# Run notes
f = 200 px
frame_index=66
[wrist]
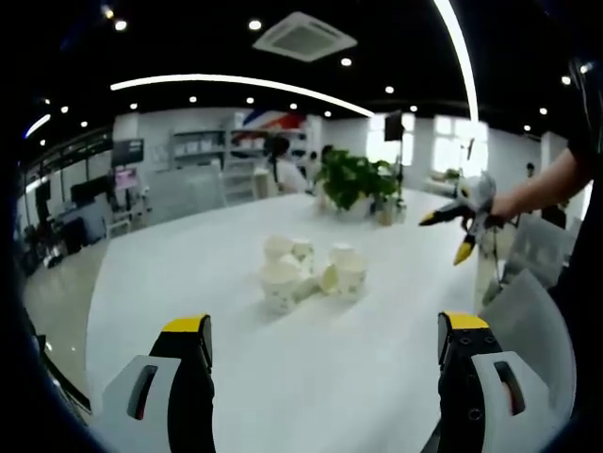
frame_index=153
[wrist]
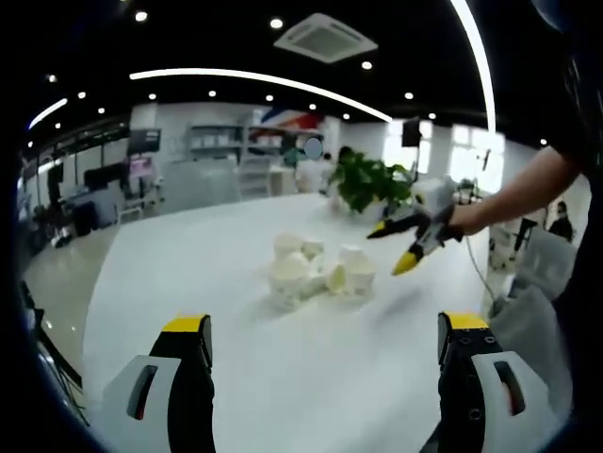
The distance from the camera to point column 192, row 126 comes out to 352.6 centimeters.
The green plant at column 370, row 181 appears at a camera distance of 75.2 centimeters.
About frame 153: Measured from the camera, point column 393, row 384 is 21.4 centimeters away.
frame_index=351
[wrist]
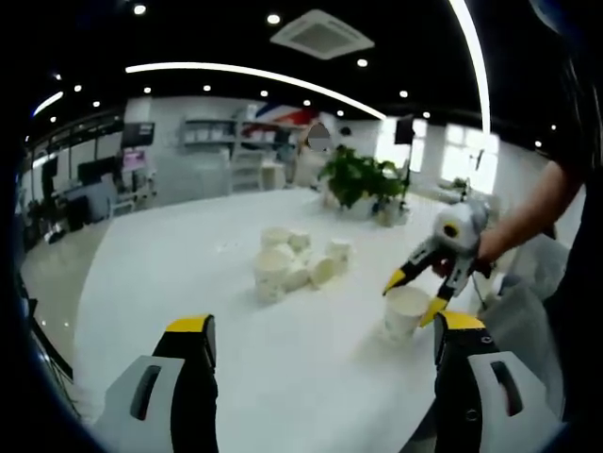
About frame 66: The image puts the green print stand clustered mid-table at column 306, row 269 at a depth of 42.1 centimeters.
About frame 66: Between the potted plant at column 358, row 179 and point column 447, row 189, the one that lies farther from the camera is point column 447, row 189.
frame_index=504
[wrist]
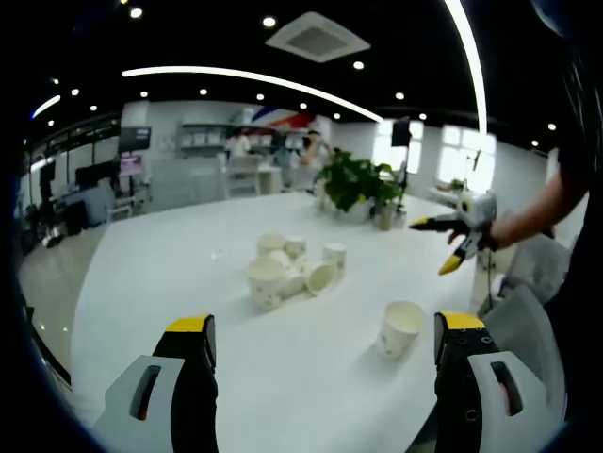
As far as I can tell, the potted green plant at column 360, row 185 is 77.4 centimeters from the camera.
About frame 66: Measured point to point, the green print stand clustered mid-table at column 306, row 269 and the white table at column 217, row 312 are 21.3 centimeters apart.
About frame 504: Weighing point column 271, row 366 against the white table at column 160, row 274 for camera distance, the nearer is point column 271, row 366.
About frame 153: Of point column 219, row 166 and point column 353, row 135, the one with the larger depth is point column 353, row 135.
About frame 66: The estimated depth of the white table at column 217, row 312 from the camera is 34.4 centimeters.
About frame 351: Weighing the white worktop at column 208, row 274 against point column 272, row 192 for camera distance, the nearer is the white worktop at column 208, row 274.
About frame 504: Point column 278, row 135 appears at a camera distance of 408.9 centimeters.
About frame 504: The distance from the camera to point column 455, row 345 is 6.3 centimeters.
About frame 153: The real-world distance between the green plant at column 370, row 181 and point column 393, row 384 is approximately 68.5 centimeters.
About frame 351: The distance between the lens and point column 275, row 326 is 31.0 centimeters.
